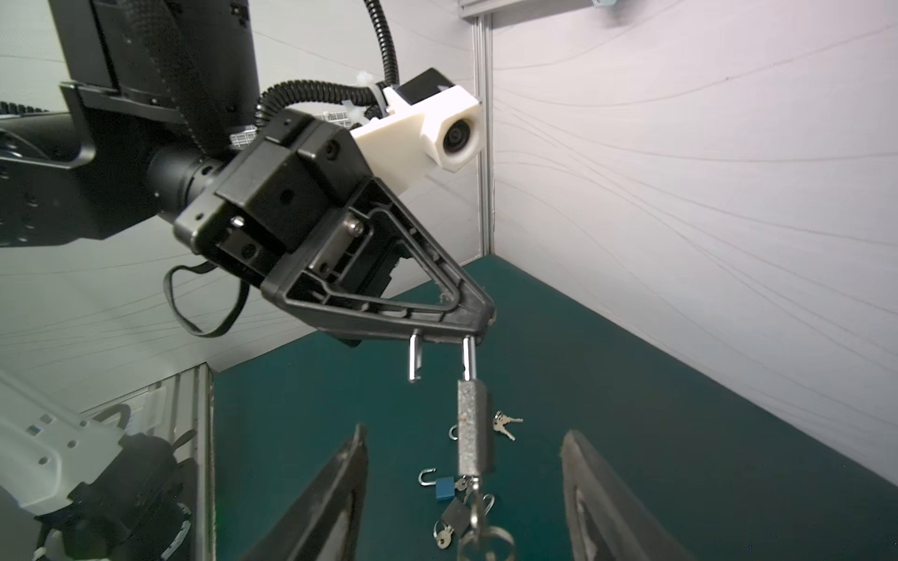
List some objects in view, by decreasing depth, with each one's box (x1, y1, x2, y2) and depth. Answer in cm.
blue padlock: [435, 476, 456, 502]; 41.3 cm
dark gray padlock: [441, 498, 471, 536]; 38.6 cm
silver key: [434, 521, 454, 549]; 37.3 cm
dark gray padlock: [457, 379, 494, 476]; 10.5 cm

